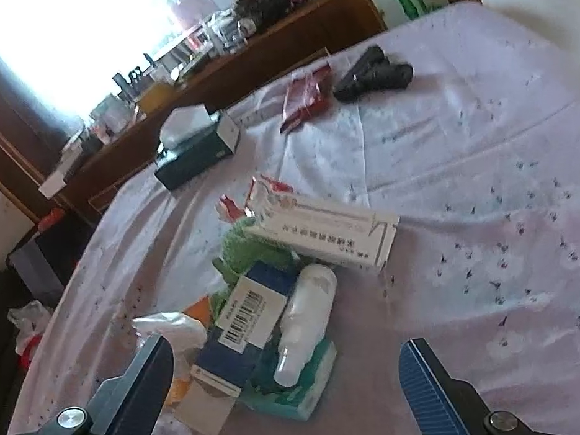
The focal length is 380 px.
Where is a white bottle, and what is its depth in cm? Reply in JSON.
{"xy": [307, 321], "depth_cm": 23.9}
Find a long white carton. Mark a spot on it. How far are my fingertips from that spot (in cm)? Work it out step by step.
Where the fingertips would meet: at (286, 345), depth: about 12.9 cm
Long white carton: at (322, 231), depth: about 29.0 cm
Forward = object depth - fingertip depth = 29.0 - 12.9 = 16.1 cm
Right of the fingertips: about 2.9 cm
Down from the fingertips: about -4.3 cm
Distance = sqrt(forward^2 + right^2 + down^2) = sqrt(16.1^2 + 2.9^2 + (-4.3)^2) = 16.9 cm
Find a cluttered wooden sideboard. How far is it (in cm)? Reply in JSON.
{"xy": [192, 73], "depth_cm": 90.6}
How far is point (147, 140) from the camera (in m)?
0.998
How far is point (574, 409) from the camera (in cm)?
13.4
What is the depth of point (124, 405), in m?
0.079
